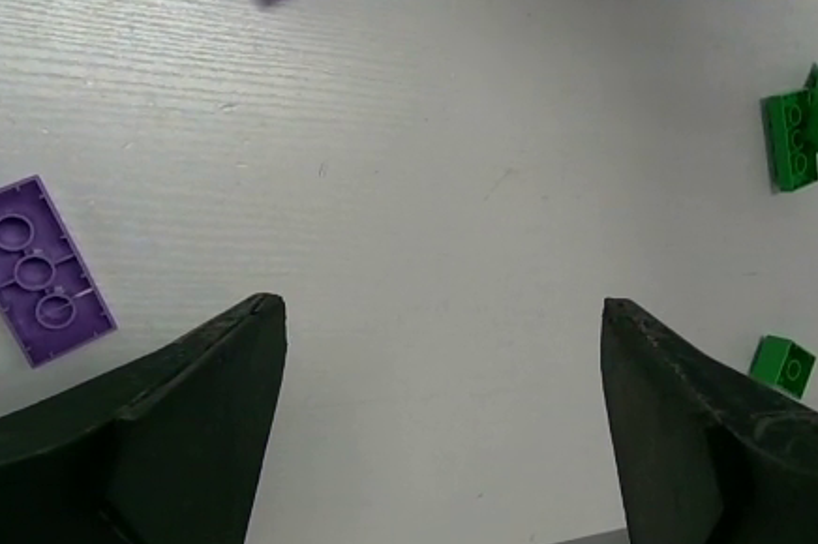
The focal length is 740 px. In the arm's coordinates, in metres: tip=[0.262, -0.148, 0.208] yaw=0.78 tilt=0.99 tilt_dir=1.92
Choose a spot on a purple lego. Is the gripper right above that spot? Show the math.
Purple lego: at (12, 231)
Spot straight below the gripper: (213, 258)
Error right in the image ≈ -0.075 m
Error up in the image ≈ 0.012 m
Image right, in the arm's axes = (cos(yaw), sin(yaw)) = (cos(0.78), sin(0.78)) = (0.711, 0.703)
Image up, in the arm's axes = (-sin(yaw), cos(yaw)) = (-0.703, 0.711)
Move = error right × image right + error up × image up = -0.075 × (0.711, 0.703) + 0.012 × (-0.703, 0.711) = (-0.062, -0.044) m
Target = tip + move = (0.262, -0.148) + (-0.062, -0.044) = (0.200, -0.192) m
Distance to move = √((-0.062)² + (-0.044)²) = 0.076 m
Lined up (within 0.02 m)? 0.076 ≥ 0.02, so no
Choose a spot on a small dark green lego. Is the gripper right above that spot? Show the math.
Small dark green lego: at (783, 364)
Spot straight below the gripper: (213, 258)
Error right in the image ≈ 0.353 m
Error up in the image ≈ -0.079 m
Image right, in the arm's axes = (cos(yaw), sin(yaw)) = (cos(0.78), sin(0.78)) = (0.711, 0.703)
Image up, in the arm's axes = (-sin(yaw), cos(yaw)) = (-0.703, 0.711)
Move = error right × image right + error up × image up = 0.353 × (0.711, 0.703) + (-0.079) × (-0.703, 0.711) = (0.307, 0.192) m
Target = tip + move = (0.262, -0.148) + (0.307, 0.192) = (0.569, 0.044) m
Distance to move = √(0.307² + 0.192²) = 0.362 m
Lined up (within 0.02 m)? 0.362 ≥ 0.02, so no
